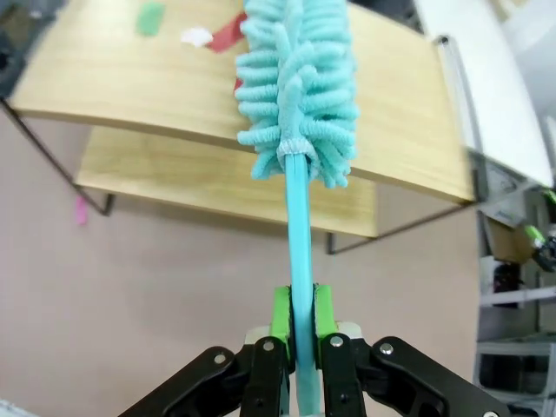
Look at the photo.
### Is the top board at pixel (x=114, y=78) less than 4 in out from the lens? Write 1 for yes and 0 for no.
0

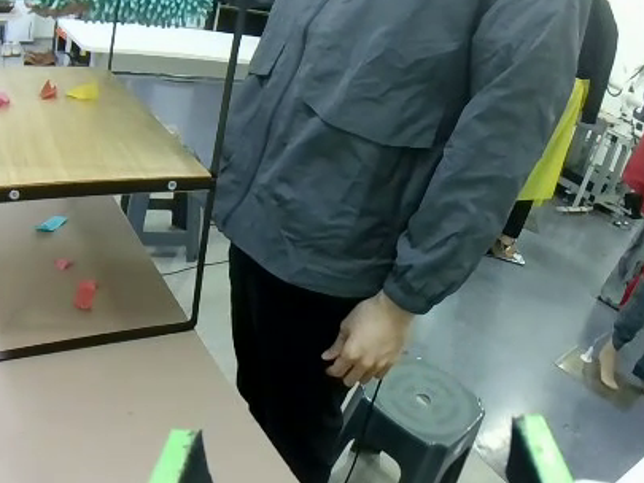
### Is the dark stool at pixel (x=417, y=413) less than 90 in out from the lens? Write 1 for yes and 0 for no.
1

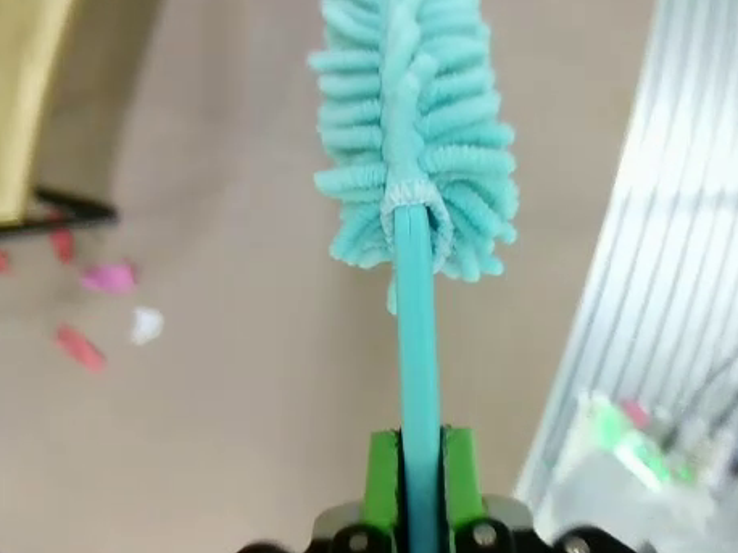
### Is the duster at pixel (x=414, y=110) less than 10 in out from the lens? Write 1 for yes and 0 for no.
1

